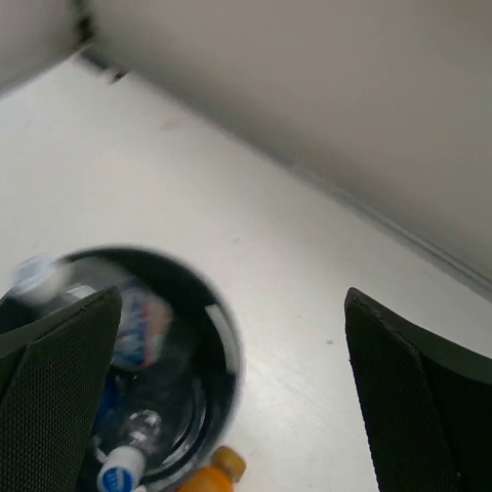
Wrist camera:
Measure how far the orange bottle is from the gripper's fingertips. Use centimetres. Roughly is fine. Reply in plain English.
Distance from the fingertips to the orange bottle: 36 cm.
